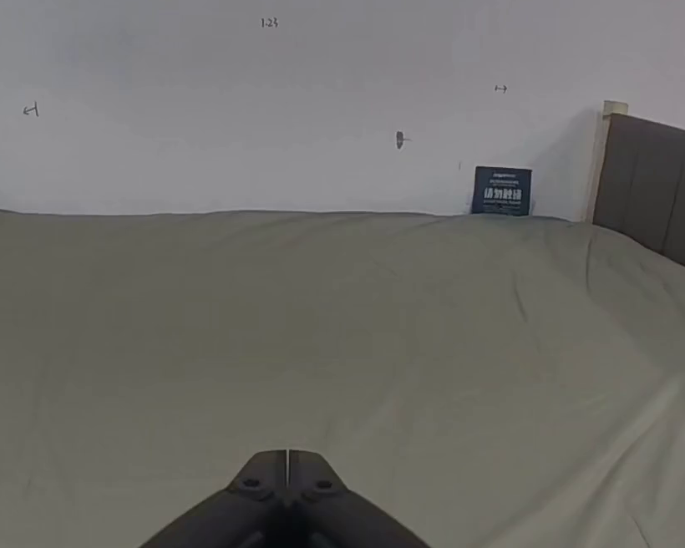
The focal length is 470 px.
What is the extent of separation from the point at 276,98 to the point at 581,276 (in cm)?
80.4

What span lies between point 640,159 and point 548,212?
0.35 metres

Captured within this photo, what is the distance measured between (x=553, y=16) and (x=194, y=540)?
4.609ft

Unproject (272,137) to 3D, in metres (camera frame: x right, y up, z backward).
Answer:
(-0.171, 0.341, -1.142)

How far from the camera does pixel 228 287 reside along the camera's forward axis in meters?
0.75

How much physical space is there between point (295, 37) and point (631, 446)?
3.491 feet

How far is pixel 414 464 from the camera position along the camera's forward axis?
1.439ft

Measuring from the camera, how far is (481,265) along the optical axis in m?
0.90

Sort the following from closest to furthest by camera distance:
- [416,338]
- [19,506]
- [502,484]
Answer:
[19,506] < [502,484] < [416,338]

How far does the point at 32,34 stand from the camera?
0.94 metres

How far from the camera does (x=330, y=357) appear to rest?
591mm

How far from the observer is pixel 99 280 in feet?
2.40

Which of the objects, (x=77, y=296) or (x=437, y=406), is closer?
(x=437, y=406)

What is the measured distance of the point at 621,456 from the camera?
44.4 cm

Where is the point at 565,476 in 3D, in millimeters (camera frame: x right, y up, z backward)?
(229, -205, -424)

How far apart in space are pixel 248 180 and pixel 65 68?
570 mm

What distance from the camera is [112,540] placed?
0.32m

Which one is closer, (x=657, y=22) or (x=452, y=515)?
(x=452, y=515)

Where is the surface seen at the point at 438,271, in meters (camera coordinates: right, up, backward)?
(0.174, 0.003, -0.851)

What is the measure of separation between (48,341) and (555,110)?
1311 millimetres

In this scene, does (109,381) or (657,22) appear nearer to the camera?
(109,381)

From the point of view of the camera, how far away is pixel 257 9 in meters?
1.01

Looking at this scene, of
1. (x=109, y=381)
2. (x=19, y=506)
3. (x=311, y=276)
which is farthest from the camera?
(x=311, y=276)
